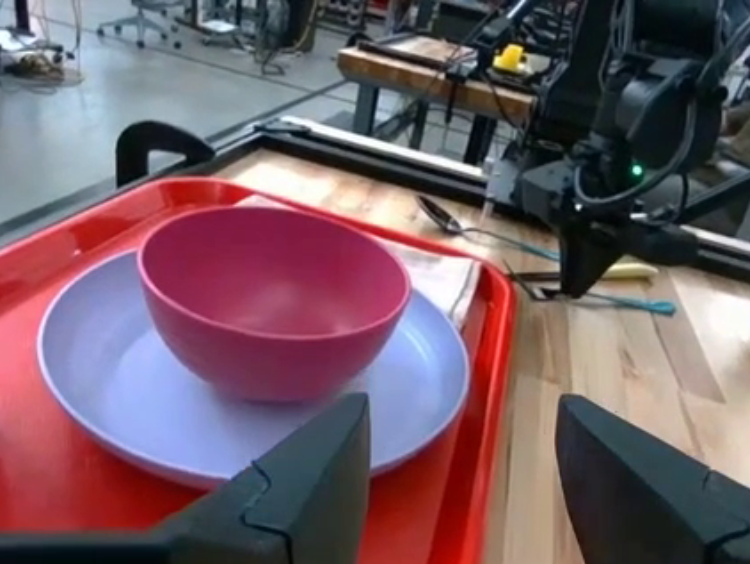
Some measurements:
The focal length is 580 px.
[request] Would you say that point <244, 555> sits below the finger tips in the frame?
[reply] Yes.
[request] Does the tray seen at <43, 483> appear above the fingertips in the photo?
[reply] No.
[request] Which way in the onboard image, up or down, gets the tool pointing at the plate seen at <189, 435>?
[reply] Down.
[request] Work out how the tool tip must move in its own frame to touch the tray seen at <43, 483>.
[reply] Left by 189 millimeters, then down by 107 millimeters, then forward by 132 millimeters.
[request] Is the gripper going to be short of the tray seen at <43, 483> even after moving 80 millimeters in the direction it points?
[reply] Yes.
